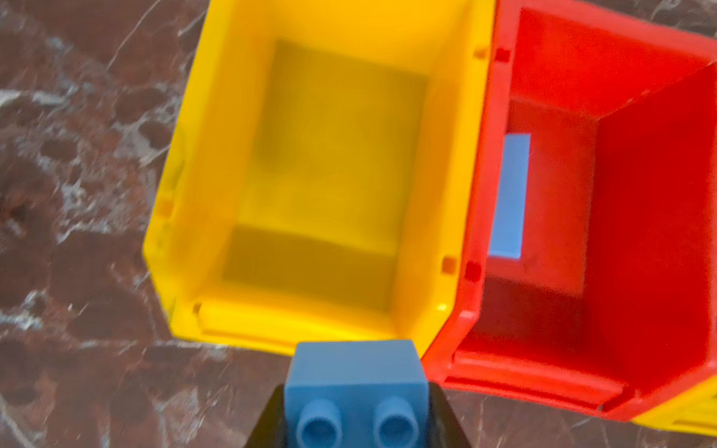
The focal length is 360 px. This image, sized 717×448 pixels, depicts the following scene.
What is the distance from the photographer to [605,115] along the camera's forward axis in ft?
0.765

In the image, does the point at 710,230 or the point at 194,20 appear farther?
the point at 194,20

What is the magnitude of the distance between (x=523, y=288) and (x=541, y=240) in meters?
0.031

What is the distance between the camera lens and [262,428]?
0.080 meters

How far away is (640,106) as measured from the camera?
207 millimetres

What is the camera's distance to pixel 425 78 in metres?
0.229

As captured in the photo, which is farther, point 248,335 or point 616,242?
point 616,242

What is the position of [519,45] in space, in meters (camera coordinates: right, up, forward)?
(0.084, 0.087, 0.183)

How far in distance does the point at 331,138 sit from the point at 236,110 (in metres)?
0.064

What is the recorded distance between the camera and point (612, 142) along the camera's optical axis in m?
0.224

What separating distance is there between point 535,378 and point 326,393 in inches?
5.80

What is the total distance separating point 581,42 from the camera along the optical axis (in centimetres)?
17.2

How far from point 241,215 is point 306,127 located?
0.209 ft

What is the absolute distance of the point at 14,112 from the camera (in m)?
0.207

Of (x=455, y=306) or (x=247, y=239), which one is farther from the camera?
(x=247, y=239)

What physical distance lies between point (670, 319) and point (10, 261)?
1.126ft

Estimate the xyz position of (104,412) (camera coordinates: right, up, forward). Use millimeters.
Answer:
(-139, -96, 203)

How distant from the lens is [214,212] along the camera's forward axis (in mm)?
175

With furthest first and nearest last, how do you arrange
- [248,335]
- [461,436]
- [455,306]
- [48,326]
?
[48,326]
[248,335]
[455,306]
[461,436]

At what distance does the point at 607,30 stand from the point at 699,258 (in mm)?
106

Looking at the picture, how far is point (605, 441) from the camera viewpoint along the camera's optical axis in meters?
0.229

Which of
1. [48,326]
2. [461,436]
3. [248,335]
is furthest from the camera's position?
[48,326]

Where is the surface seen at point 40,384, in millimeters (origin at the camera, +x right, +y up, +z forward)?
(-172, -81, 200)
